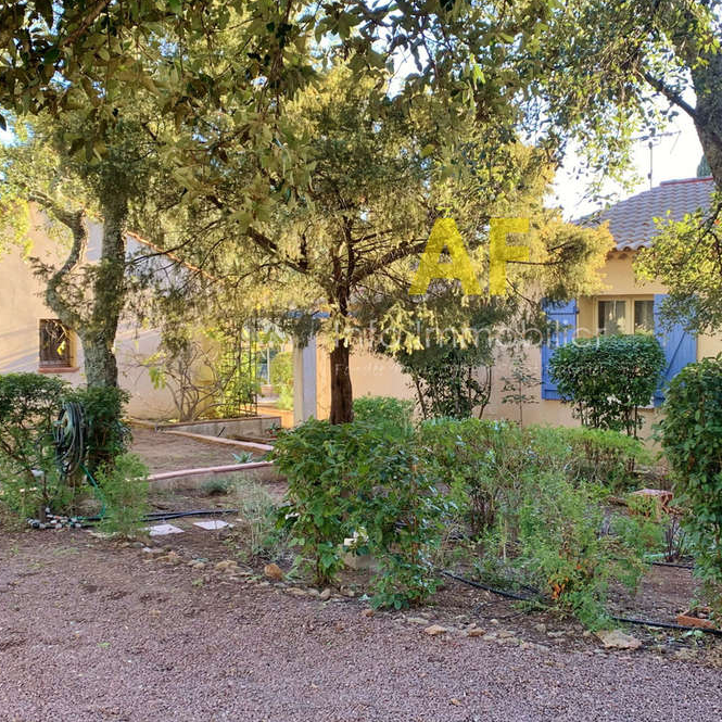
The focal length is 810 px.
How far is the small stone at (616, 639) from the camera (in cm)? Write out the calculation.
Edges: (598, 639), (639, 640)
True size ≈ 22.6 cm
Size in pixels = √((639 − 598)² + (640 − 639)²) = 41 px
Distance = focal length × true size ÷ size in pixels = 810 × 22.6 ÷ 41 = 446.5 cm
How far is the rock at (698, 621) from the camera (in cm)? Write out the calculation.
Edges: (675, 619), (716, 627)
True size ≈ 24.4 cm
Size in pixels = √((716 − 675)² + (627 − 619)²) = 42 px
Distance = focal length × true size ÷ size in pixels = 810 × 24.4 ÷ 42 = 470.6 cm
